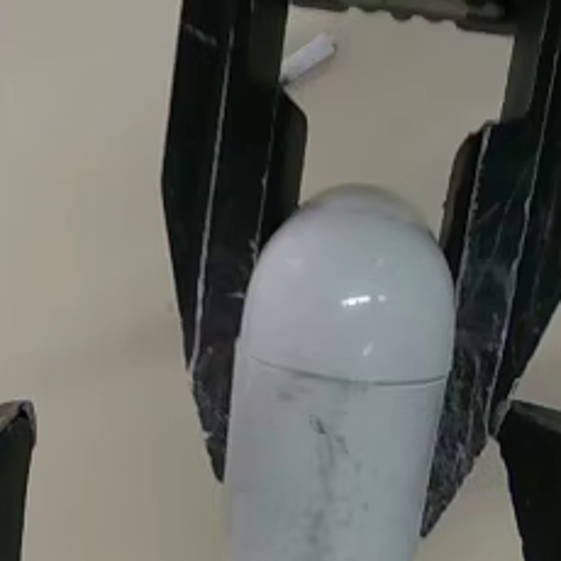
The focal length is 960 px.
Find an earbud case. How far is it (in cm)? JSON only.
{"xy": [330, 403], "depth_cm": 9.5}
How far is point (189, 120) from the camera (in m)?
0.115
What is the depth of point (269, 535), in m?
0.101
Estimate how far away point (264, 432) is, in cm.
10.0
